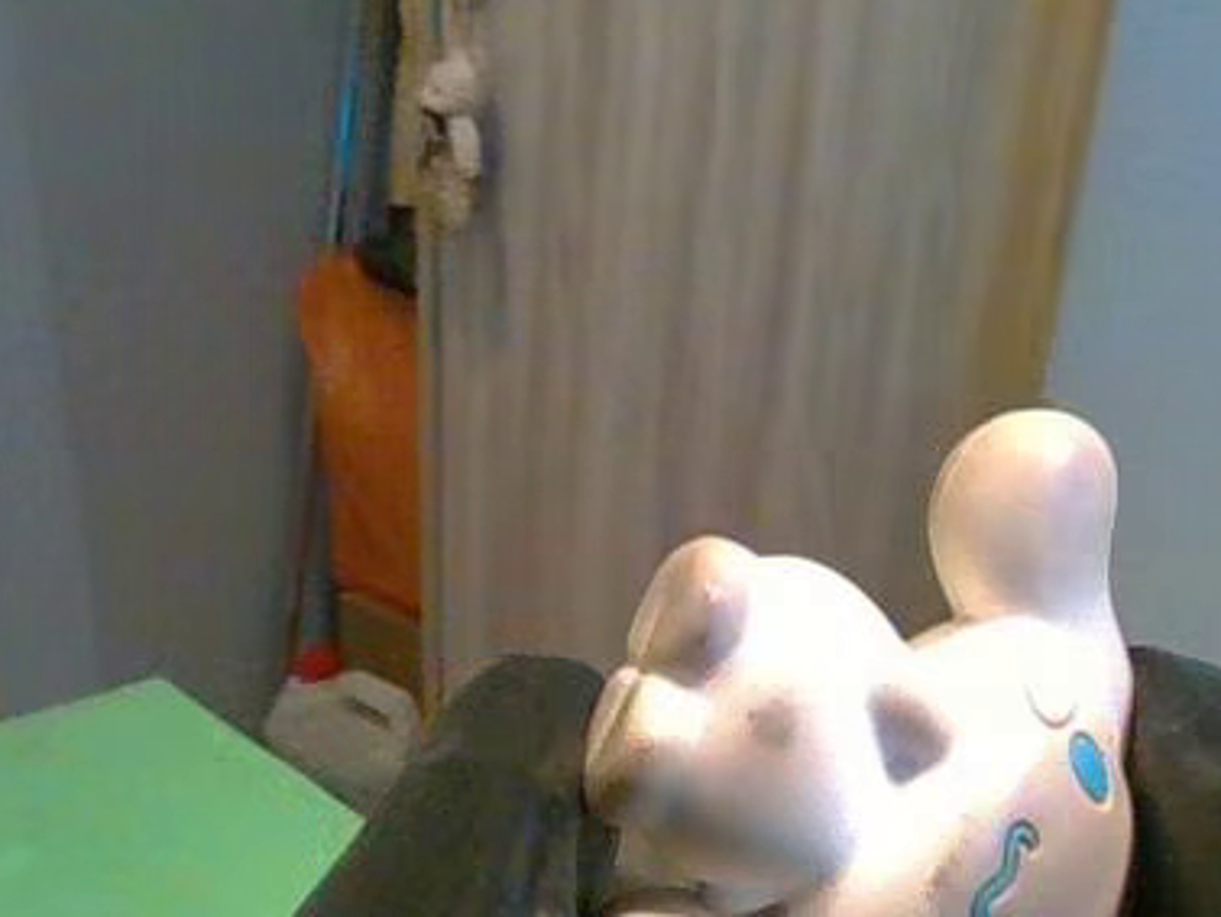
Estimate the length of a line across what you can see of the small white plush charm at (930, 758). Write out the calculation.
Physical size ~ 3.3 cm
Edges: (591, 758), (1118, 758)
Size in pixels = 1118 - 591 = 527 px
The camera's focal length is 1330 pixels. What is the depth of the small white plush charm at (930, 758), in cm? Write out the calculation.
Distance from the camera = focal length * physical size / size in pixels = 1330 * 3.3 / 527 = 8.3 cm
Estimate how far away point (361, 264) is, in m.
1.102
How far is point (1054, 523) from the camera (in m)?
0.088
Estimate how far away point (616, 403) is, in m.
0.893
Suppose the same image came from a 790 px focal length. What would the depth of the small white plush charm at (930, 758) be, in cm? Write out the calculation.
Distance from the camera = focal length * physical size / size in pixels = 790 * 3.3 / 527 = 4.9 cm
